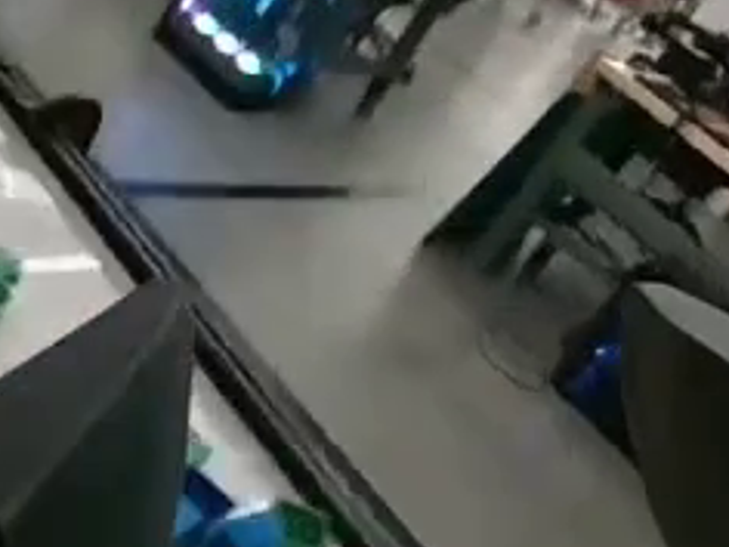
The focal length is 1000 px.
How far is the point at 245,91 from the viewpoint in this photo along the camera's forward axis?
3.358m

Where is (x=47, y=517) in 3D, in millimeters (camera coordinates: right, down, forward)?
(-20, 15, 63)

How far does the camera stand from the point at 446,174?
377.6 cm

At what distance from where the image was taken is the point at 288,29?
3285 millimetres

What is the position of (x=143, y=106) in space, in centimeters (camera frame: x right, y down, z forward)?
(-65.8, -49.8, 293.2)

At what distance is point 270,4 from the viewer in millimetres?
3270

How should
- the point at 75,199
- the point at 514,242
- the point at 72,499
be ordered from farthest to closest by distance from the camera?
the point at 514,242
the point at 75,199
the point at 72,499

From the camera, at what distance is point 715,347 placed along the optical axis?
0.091 m

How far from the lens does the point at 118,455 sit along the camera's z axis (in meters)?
0.076

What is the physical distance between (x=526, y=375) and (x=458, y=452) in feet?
1.897

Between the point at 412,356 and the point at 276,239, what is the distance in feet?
1.586

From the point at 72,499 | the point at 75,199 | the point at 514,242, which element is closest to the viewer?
the point at 72,499

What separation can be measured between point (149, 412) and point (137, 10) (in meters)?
3.650

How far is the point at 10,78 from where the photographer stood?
0.809 metres

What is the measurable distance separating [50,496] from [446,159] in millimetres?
3835

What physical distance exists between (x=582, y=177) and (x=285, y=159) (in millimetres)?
938

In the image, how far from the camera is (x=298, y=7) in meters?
3.248

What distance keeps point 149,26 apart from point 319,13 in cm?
63.1

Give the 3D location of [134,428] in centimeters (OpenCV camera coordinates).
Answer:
(-1.8, 1.2, 7.9)

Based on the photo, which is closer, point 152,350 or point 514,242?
point 152,350

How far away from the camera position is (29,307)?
621mm
